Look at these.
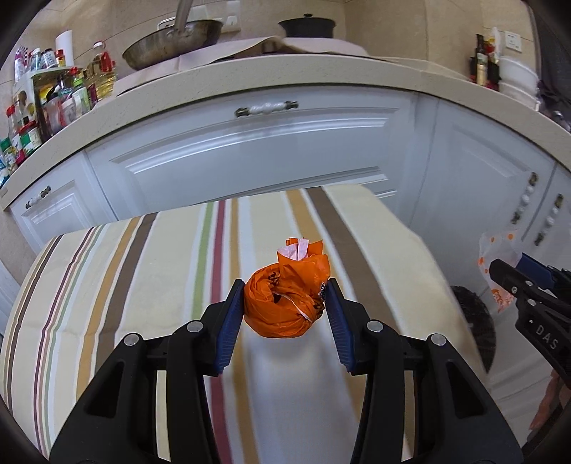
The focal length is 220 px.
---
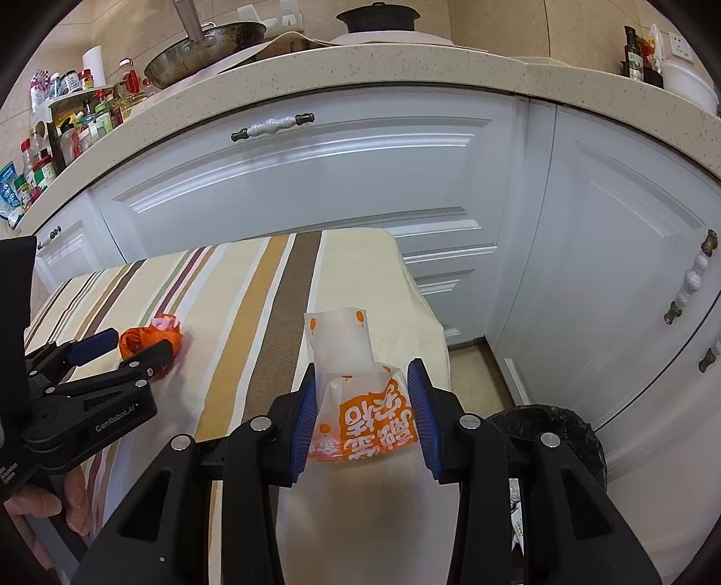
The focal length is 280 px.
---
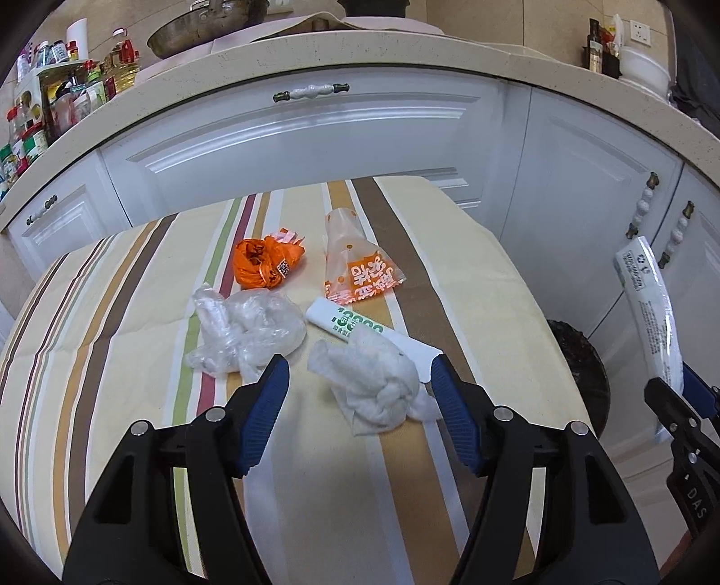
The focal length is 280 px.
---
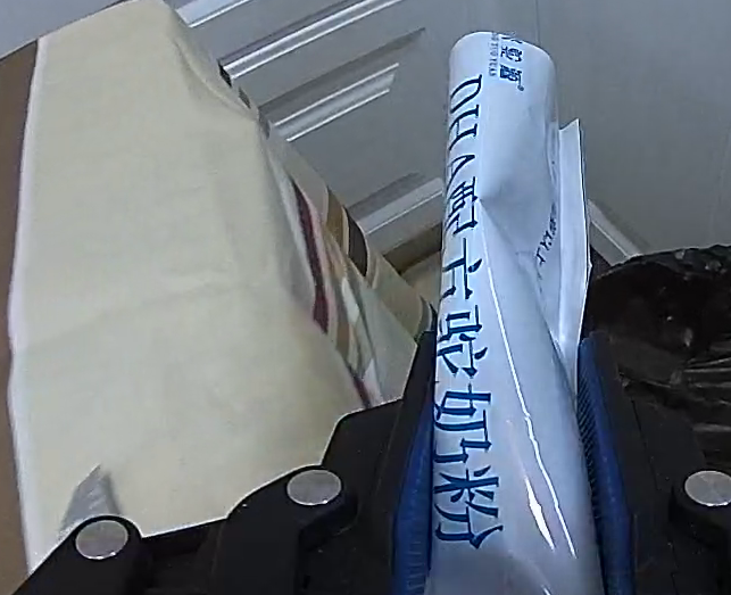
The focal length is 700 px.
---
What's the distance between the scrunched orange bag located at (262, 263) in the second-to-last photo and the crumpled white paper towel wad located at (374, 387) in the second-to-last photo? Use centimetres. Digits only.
13

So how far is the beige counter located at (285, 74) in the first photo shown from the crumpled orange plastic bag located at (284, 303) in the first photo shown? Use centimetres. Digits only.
39

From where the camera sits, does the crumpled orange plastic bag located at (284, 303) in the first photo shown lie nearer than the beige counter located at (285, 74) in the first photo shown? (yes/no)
Yes

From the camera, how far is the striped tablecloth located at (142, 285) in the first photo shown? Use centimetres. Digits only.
22

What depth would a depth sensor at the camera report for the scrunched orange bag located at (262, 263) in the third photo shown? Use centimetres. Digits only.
20

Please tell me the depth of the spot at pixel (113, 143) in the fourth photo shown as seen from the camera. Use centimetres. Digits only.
26

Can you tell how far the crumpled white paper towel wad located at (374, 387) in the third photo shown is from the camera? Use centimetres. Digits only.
12

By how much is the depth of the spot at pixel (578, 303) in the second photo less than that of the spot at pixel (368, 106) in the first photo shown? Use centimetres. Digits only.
8

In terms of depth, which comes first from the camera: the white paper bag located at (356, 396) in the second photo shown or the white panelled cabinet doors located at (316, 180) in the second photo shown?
white paper bag

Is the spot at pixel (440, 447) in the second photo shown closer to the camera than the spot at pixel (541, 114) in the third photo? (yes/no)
Yes

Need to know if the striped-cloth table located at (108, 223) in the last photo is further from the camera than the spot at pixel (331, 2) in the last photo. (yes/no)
No

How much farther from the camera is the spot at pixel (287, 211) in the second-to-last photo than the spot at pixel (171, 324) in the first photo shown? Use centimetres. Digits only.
11

